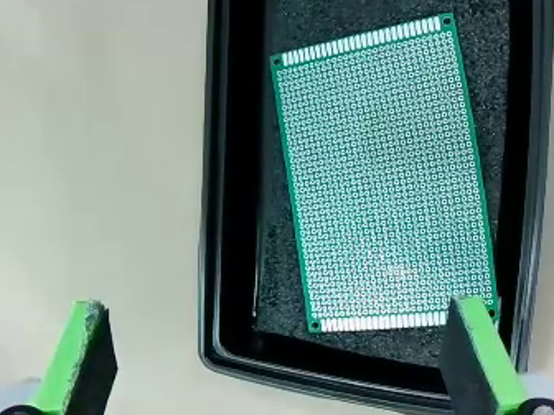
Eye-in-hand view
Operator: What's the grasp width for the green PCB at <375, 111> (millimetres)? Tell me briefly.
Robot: Probably around 78 millimeters.
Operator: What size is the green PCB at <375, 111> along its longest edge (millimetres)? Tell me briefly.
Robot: 119 millimeters end to end.
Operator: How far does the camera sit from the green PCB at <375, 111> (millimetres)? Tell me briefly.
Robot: Maybe 230 millimeters.
